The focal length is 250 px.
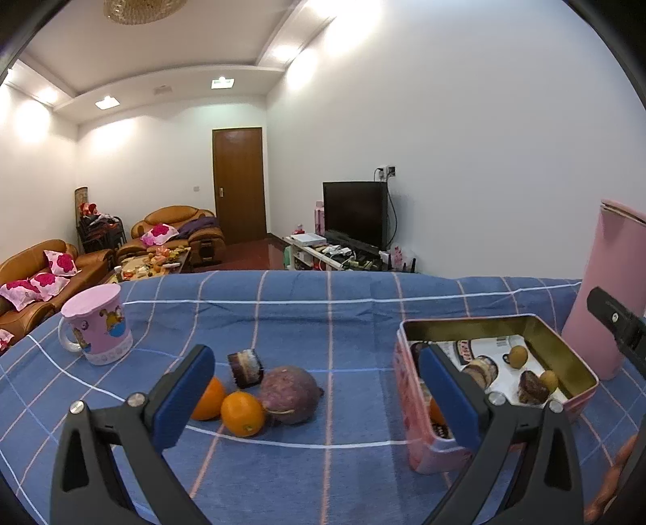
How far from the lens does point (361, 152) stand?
1764 mm

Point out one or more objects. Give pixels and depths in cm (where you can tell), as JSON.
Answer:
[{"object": "pink mug", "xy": [99, 329]}, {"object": "open pink tin", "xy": [408, 388], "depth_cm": 17.9}, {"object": "dark purple fruit", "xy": [290, 394], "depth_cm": 16.6}, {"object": "blue checked cloth", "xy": [283, 315], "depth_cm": 29.8}]

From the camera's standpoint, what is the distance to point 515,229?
836 millimetres

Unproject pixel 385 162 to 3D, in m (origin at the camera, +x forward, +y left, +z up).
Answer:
(1.549, -0.491, 0.792)

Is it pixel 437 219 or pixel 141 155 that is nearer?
pixel 437 219

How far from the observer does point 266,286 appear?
323mm

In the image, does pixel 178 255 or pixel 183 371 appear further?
pixel 178 255

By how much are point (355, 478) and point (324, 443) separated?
0.040 meters

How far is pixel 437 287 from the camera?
299 millimetres

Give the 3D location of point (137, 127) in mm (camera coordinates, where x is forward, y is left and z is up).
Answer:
(2810, 3045, 2546)

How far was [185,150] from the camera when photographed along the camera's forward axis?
338.1cm

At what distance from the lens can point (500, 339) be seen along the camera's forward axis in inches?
9.62

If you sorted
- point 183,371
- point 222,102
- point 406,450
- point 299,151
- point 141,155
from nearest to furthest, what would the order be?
point 183,371 < point 406,450 < point 299,151 < point 141,155 < point 222,102

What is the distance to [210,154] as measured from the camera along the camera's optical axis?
360.1cm

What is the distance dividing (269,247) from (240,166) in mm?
1576

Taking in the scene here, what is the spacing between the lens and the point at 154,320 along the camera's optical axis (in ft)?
1.029

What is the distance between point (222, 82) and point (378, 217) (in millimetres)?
3546

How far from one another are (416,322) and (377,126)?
5.732 feet
